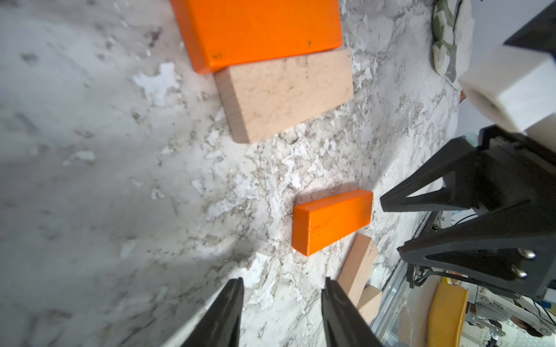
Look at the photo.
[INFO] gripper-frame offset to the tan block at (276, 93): left by 2mm / up by 80mm / forward by 34mm
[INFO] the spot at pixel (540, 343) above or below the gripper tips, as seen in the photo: below
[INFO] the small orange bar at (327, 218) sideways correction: right by 31mm
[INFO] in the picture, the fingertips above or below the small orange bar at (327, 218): below
